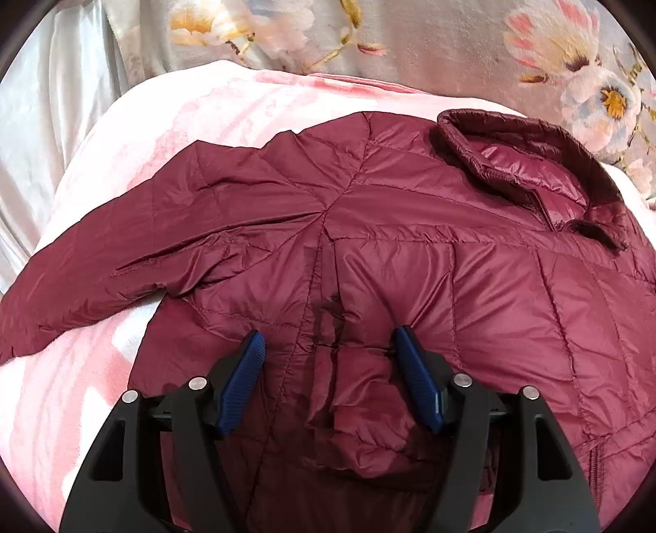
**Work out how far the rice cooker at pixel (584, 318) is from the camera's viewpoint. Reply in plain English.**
I don't see any rice cooker in this image.

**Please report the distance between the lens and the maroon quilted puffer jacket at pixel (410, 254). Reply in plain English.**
That's 13.6 centimetres.

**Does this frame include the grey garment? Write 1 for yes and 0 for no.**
0

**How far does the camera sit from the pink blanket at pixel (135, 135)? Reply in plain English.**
It's roughly 21.8 centimetres from the lens.

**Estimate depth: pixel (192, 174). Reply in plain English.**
Roughly 18.8 centimetres from the viewpoint.

